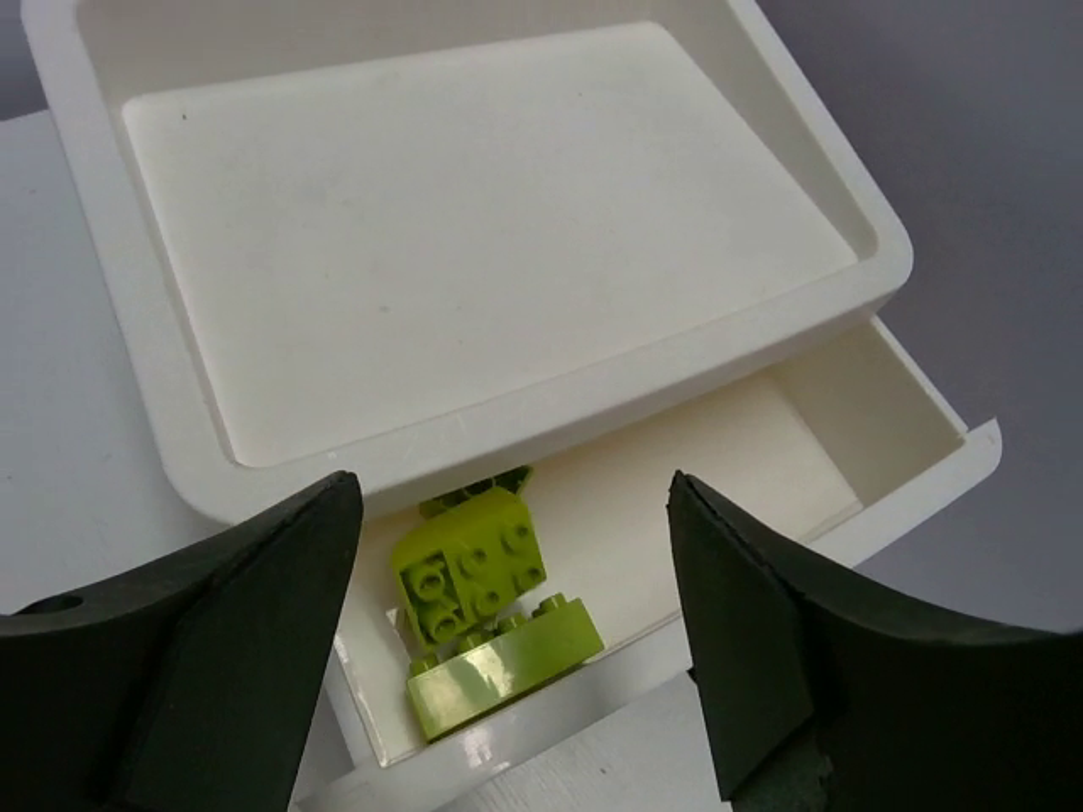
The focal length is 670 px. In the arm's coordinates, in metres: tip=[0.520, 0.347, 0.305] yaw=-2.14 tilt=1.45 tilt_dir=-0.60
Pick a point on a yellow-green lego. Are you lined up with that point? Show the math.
Yellow-green lego: pixel (471, 559)
Where the gripper would land, going straight down: (476, 595)
Offset right in the picture ≈ -0.003 m
Offset up in the picture ≈ 0.010 m
Picture right, in the arm's axes = (cos(yaw), sin(yaw)) = (cos(-2.14), sin(-2.14)) = (-0.539, -0.842)
Picture up, in the arm's axes = (-sin(yaw), cos(yaw)) = (0.842, -0.539)
Move = offset right · picture right + offset up · picture up = -0.003 · (-0.539, -0.842) + 0.010 · (0.842, -0.539) = (0.010, -0.003) m
New position = tip + move = (0.520, 0.347) + (0.010, -0.003) = (0.530, 0.344) m
Length of the move = √(0.010² + (-0.003)²) = 0.010 m
Lined up (within 0.02 m)? 0.010 < 0.02, so yes
